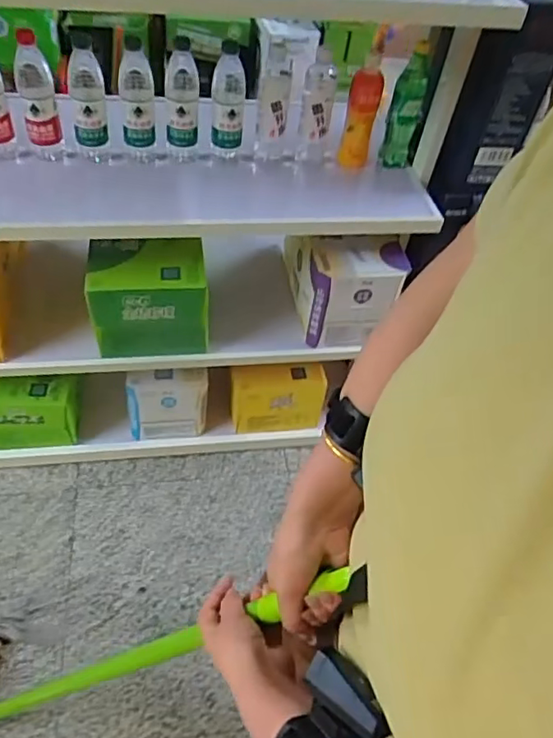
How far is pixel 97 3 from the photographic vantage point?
684 millimetres

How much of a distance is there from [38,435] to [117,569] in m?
0.40

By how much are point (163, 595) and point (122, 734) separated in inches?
11.02

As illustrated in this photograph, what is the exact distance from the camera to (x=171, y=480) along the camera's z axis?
1547mm

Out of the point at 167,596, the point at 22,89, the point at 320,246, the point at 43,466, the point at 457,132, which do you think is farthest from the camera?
the point at 43,466

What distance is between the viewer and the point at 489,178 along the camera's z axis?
1.13 metres

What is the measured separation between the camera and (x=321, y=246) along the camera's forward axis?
3.996 feet

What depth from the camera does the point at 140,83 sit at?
39.09 inches

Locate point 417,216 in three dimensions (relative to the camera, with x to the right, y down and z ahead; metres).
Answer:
(0.272, -0.295, 1.086)

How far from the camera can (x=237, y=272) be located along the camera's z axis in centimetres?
145.6

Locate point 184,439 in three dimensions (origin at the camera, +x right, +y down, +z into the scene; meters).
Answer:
(-0.256, 0.195, 1.562)

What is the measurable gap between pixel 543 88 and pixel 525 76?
0.06 m

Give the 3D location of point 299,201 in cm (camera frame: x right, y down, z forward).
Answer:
(5.1, -37.3, 124.0)

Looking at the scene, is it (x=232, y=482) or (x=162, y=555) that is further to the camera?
(x=232, y=482)

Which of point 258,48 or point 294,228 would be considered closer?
point 294,228

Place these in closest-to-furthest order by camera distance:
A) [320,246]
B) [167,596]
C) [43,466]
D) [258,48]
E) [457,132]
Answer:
1. [457,132]
2. [320,246]
3. [167,596]
4. [43,466]
5. [258,48]

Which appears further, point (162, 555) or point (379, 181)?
point (162, 555)

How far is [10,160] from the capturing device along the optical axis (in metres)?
1.06

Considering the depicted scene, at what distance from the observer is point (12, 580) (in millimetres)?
1336

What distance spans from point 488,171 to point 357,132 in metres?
0.27

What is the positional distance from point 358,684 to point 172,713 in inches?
38.00

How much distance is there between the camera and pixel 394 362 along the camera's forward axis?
0.46 metres

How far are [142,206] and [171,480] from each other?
74.3 centimetres
